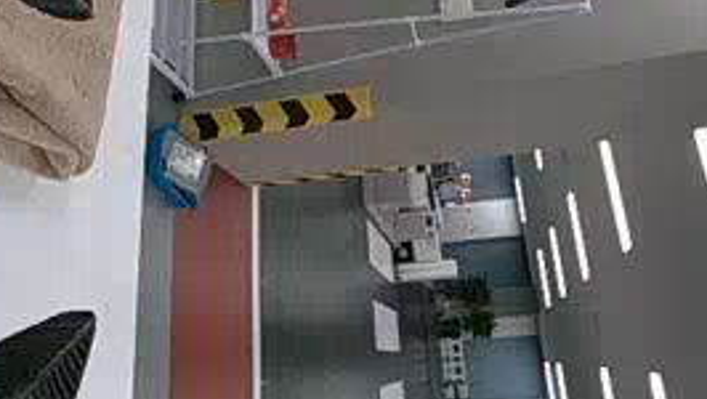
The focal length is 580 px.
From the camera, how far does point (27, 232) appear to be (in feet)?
1.216

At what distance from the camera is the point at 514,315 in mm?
13067

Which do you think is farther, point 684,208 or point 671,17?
point 684,208

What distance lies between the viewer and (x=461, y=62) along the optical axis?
83.80 inches

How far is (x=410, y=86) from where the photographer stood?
215.4 centimetres

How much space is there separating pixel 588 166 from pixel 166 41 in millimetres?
6179

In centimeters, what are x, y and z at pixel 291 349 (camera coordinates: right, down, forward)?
(-38.9, 91.6, 358.9)

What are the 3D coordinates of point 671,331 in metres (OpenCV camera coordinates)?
(2.694, 1.111, 5.117)

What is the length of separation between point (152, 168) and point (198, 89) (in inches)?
17.09

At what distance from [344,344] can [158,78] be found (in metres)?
3.327

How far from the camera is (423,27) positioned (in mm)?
2203

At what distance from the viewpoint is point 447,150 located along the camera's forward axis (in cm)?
269.5

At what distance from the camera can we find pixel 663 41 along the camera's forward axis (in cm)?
198.9

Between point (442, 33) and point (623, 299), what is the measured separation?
5360 mm

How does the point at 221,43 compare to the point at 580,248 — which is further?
the point at 580,248

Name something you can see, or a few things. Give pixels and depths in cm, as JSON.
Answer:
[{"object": "towel", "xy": [1, 46], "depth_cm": 28.9}]

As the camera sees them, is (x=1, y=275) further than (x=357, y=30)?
No

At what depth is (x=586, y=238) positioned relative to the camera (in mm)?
7854
